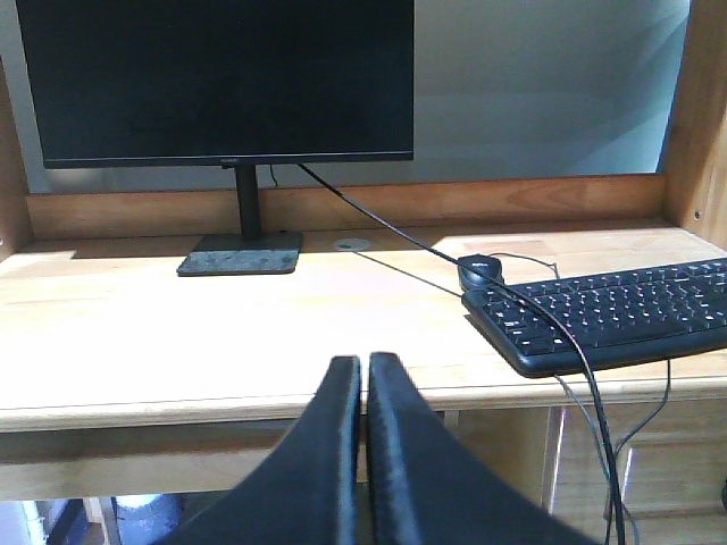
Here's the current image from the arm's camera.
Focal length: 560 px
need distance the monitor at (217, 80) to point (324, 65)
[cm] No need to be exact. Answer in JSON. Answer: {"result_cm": 15}
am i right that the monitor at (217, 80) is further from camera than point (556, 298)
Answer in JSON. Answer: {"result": true}
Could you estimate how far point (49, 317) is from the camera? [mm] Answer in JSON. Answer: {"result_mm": 695}
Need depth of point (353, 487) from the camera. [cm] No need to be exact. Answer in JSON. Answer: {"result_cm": 8}
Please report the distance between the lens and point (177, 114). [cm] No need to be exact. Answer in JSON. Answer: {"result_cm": 79}
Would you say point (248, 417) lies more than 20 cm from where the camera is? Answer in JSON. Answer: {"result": true}
